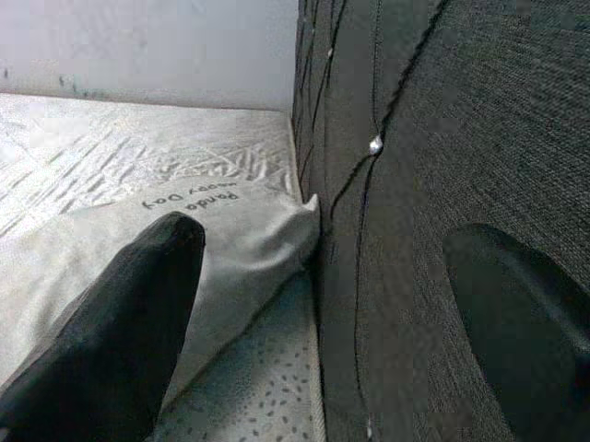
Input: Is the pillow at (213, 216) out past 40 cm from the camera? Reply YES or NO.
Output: YES
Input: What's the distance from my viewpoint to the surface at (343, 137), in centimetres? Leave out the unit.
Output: 44.1
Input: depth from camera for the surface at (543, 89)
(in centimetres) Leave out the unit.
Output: 11.9
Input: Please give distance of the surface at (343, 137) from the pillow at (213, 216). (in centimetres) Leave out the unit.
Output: 20.9
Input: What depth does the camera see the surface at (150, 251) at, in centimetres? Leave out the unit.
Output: 7.4
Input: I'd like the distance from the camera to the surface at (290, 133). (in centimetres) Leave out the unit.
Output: 121.1
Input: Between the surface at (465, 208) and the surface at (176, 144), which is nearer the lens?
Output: surface at (465, 208)
